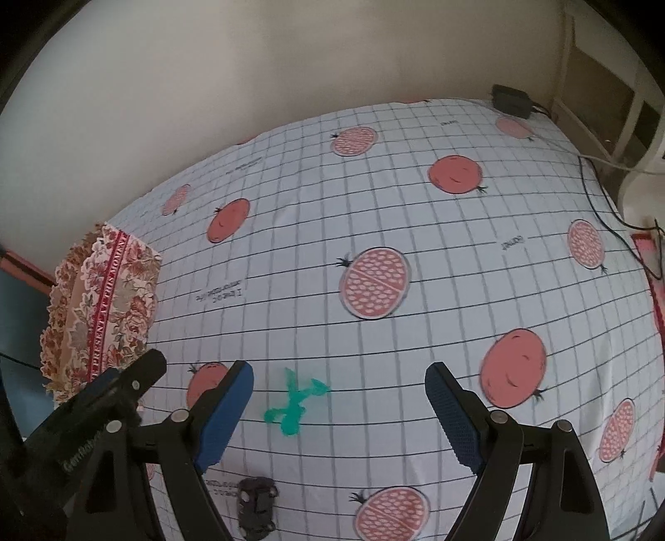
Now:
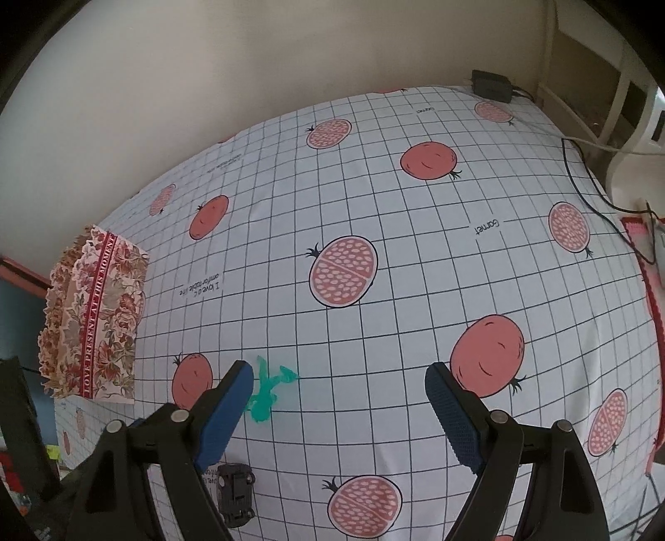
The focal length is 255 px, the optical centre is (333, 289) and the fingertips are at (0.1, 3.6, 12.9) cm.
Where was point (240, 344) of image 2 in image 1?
[266, 355]
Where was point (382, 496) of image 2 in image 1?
[410, 506]
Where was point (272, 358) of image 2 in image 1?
[301, 370]
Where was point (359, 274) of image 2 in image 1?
[392, 286]
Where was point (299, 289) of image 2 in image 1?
[329, 299]
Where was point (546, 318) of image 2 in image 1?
[566, 331]
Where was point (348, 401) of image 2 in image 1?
[380, 413]
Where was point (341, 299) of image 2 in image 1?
[374, 311]
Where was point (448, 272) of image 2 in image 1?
[477, 286]
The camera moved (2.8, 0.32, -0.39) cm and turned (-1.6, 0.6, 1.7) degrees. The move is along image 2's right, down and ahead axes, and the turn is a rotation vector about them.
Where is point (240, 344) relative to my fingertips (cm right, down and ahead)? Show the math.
Same point in image 1: (266, 355)
Lens distortion: too large to triangulate
Depth by eye ≈ 24.4 cm
Right of the camera ≈ -9.5 cm
Down from the camera ≈ 5.7 cm
From the fingertips = (right, down, depth) - fingertips = (-9.5, 5.7, 24.4) - (0.1, 3.6, 12.9) = (-9.6, 2.1, 11.5) cm
Is that point where the fingertips would close? no
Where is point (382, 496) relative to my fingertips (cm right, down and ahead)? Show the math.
Same point in image 1: (410, 506)
Lens distortion: too large to triangulate
Depth by eye ≈ 16.0 cm
Right of the camera ≈ 4.1 cm
Down from the camera ≈ 17.6 cm
From the fingertips = (right, down, depth) - fingertips = (4.1, 17.6, 16.0) - (0.1, 3.6, 12.9) = (4.0, 14.0, 3.1) cm
Is that point where the fingertips would close? no
